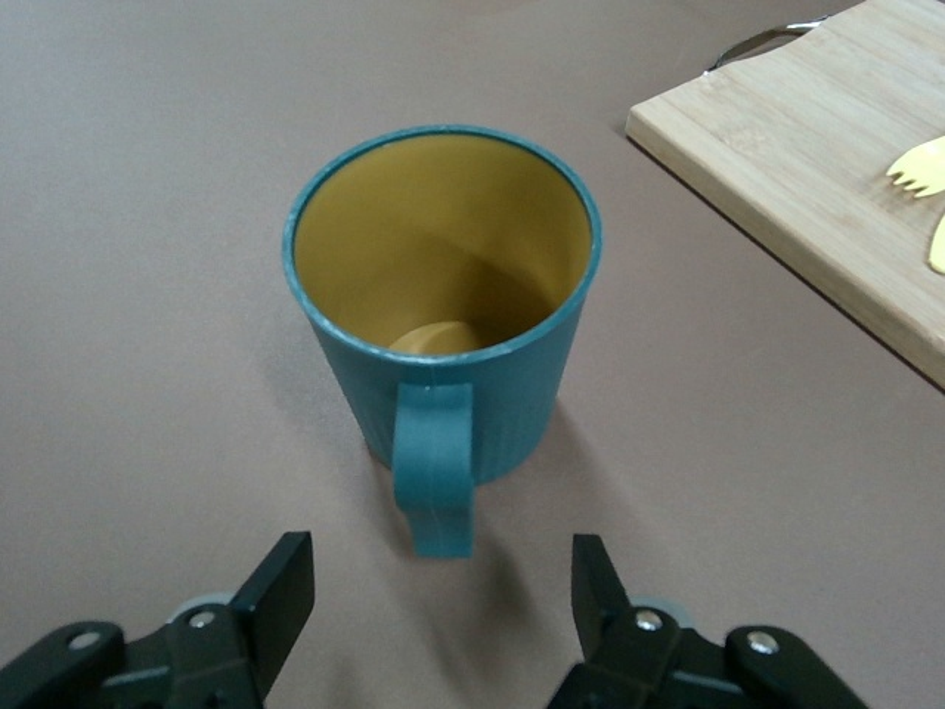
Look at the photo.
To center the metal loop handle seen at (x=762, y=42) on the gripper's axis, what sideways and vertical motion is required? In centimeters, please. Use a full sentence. The in-plane displacement from the gripper axis to the metal loop handle seen at (x=762, y=42) amounts to 19.4 cm right and 25.0 cm up.
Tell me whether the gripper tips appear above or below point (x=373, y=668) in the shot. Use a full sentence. The gripper tips appear above point (x=373, y=668) in the shot.
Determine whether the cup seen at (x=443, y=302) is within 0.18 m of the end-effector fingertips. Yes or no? Yes.
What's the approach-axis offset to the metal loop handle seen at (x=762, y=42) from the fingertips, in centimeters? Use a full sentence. The remaining forward travel before the fingers are even with the metal loop handle seen at (x=762, y=42) is 22.5 cm.
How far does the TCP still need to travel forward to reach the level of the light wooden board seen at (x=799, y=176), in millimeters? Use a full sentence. The approach-axis offset between the TCP and the light wooden board seen at (x=799, y=176) is 126 mm.
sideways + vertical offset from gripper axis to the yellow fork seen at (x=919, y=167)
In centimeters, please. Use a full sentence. Aligning the claw with the yellow fork seen at (x=919, y=167) in the tool frame takes 22.2 cm right and 14.5 cm up.
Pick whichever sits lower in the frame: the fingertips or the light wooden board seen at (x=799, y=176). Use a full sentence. In the frame, the fingertips appear lower than the light wooden board seen at (x=799, y=176).
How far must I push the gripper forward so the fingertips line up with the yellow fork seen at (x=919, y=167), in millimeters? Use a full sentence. Measured along the approach axis, the fingertips are short of the yellow fork seen at (x=919, y=167) by 122 mm.
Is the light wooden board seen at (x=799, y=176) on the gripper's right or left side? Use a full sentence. Relative to the end effector, the light wooden board seen at (x=799, y=176) falls on the right.
